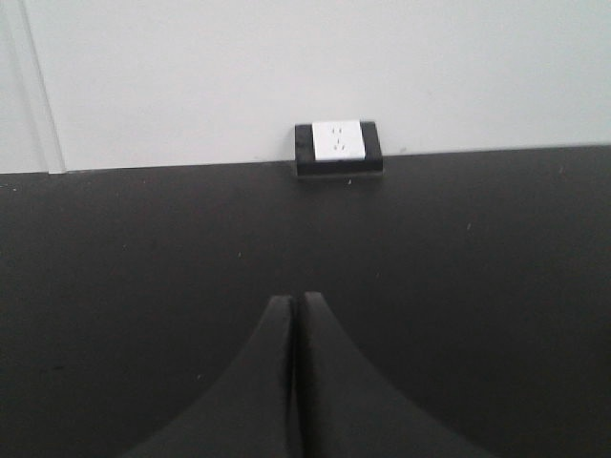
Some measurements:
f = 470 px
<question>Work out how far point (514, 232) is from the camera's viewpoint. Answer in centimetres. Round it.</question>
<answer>60 centimetres</answer>
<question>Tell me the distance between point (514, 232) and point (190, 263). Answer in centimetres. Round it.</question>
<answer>41 centimetres</answer>
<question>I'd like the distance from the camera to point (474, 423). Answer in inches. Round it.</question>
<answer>14 inches</answer>
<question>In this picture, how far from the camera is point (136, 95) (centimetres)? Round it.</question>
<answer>83 centimetres</answer>
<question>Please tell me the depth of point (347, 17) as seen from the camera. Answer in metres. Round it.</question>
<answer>0.79 metres</answer>
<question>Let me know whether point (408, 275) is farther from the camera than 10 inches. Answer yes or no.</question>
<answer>Yes</answer>
